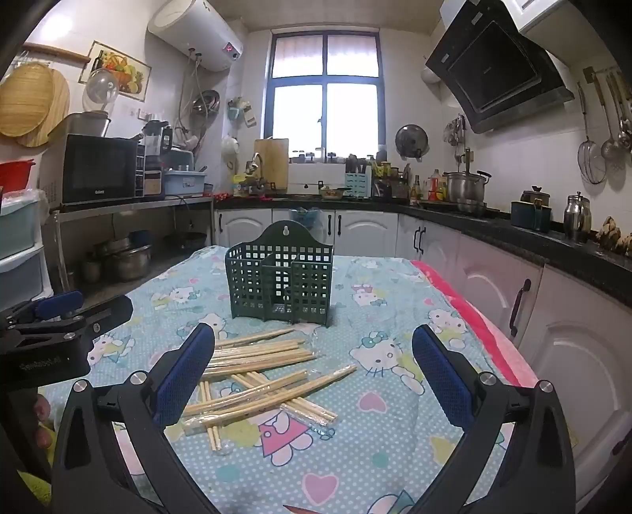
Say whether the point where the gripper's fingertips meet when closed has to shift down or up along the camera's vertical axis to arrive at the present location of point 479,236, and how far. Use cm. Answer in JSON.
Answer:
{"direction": "up", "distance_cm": 9.9}

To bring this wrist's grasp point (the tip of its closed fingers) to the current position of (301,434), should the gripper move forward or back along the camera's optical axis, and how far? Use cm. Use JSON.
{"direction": "forward", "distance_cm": 5.3}

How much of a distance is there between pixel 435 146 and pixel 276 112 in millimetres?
1513

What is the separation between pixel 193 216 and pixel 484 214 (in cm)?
178.6

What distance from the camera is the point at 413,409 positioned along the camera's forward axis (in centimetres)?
20.5

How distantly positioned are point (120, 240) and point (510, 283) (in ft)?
4.72

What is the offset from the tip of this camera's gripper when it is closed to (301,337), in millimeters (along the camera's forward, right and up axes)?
(225, -20, -80)

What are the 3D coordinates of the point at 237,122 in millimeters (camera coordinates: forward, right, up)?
(1891, -705, 1252)

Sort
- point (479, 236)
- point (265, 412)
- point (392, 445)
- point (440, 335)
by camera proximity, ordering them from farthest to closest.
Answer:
point (479, 236) → point (440, 335) → point (265, 412) → point (392, 445)

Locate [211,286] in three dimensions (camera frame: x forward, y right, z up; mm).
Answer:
(535, -241, -63)

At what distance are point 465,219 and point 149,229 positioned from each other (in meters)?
1.72

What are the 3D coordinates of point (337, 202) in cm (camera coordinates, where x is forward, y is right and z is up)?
(150.1, 15.0, 36.2)

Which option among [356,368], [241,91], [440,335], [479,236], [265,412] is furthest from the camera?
[241,91]

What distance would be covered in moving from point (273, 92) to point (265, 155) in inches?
28.96

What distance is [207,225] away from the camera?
1594 millimetres

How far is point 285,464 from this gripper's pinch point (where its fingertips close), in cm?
13.8

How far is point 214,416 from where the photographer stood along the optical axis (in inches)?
7.22

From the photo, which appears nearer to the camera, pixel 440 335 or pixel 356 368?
pixel 356 368

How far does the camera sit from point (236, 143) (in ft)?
5.90

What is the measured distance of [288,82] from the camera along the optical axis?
192.4 centimetres

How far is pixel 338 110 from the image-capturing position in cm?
195.0

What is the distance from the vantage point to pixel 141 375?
2.40 inches

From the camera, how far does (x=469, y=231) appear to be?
1.962ft

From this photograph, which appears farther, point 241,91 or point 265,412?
point 241,91

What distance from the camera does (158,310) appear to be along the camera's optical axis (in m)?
0.40

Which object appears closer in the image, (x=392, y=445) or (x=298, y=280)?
(x=392, y=445)

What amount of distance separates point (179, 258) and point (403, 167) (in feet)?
6.08
